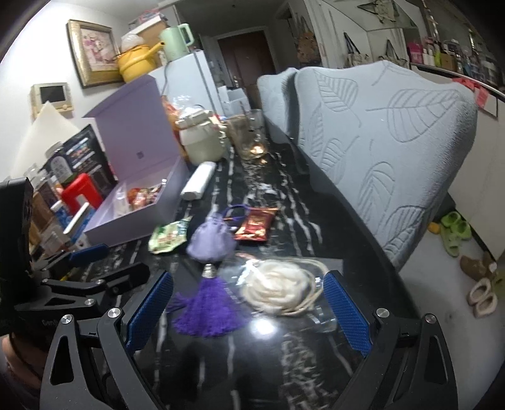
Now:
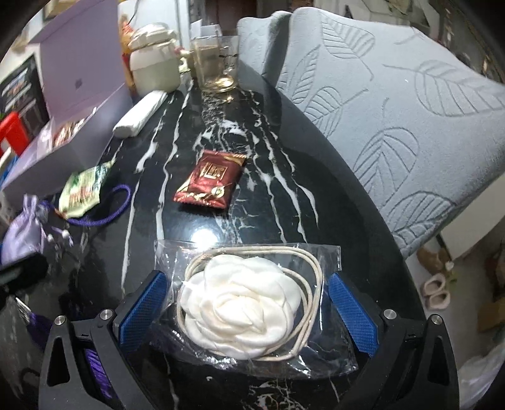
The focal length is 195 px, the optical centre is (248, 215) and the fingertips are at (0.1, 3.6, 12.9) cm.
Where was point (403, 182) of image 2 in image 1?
[388, 203]
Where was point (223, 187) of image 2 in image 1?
[264, 229]
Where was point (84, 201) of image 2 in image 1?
[172, 242]
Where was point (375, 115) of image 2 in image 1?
[366, 156]
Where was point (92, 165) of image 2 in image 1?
[172, 220]
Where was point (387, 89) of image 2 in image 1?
[370, 131]
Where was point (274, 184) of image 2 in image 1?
[294, 224]
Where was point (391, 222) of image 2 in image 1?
[385, 236]
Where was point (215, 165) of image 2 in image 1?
[258, 216]
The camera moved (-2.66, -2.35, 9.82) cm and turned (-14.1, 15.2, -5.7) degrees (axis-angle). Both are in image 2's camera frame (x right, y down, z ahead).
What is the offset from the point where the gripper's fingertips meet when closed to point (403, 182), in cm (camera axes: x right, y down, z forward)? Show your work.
In image 1: (388, 203)
Lens distortion: too large to triangulate
Depth ≈ 15.3 cm
Right of the camera ≈ 16.1 cm
Down from the camera ≈ -3.4 cm
From the fingertips = (right, down, depth) - fingertips = (16.1, -3.4, 15.3) - (0.1, 3.6, 12.9) = (16.0, -7.0, 2.4) cm
Would closing now pinch that exact spot? no
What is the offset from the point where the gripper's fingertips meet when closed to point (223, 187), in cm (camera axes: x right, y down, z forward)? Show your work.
In image 1: (264, 229)
Lens distortion: too large to triangulate
Depth ≈ 14.6 cm
Right of the camera = (x - centre x) × depth / focal length = (223 - 248) × 14.6 / 195 = -1.9 cm
Down from the camera = (y - centre y) × depth / focal length = (187 - 215) × 14.6 / 195 = -2.1 cm
From the fingertips = (right, down, depth) - fingertips = (-1.9, -2.1, 14.6) - (0.1, 3.6, 12.9) = (-2.0, -5.7, 1.7) cm
Would closing now pinch that exact spot? no
